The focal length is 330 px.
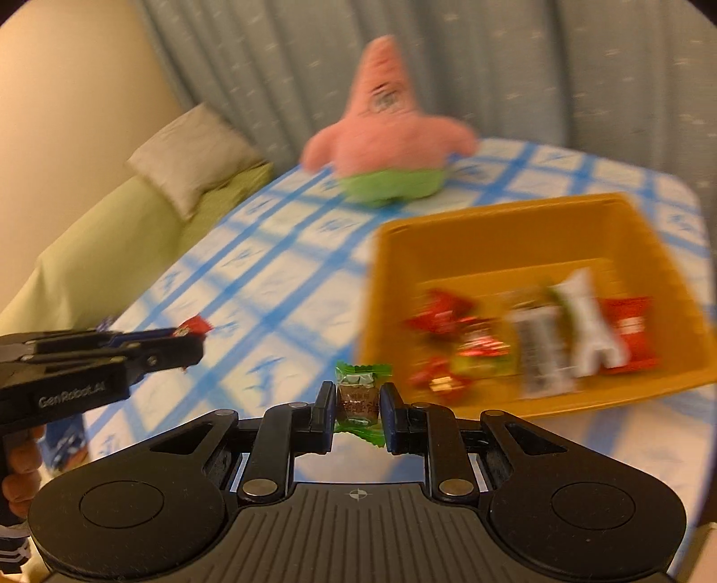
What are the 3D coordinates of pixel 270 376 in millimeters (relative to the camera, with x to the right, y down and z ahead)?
(-89, 68, 331)

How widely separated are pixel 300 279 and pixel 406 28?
60.9cm

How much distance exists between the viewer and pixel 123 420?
34.6 centimetres

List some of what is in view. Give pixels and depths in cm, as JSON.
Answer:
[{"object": "green-wrapped candy", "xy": [358, 394], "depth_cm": 13.6}]

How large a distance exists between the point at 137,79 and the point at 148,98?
0.12m

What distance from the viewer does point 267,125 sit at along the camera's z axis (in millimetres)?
1105

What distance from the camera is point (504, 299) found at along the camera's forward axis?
302 millimetres

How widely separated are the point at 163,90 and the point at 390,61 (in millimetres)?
1465

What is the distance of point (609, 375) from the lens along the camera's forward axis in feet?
0.69

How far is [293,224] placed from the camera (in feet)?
1.75

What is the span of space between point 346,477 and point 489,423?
0.620 feet

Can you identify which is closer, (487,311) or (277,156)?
(487,311)

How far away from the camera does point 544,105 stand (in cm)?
44.6

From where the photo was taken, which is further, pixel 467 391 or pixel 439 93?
pixel 439 93

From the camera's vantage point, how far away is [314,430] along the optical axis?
3.55 inches

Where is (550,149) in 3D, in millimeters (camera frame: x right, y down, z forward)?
(355, -296, 491)

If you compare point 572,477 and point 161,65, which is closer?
point 572,477

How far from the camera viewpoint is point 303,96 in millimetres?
872
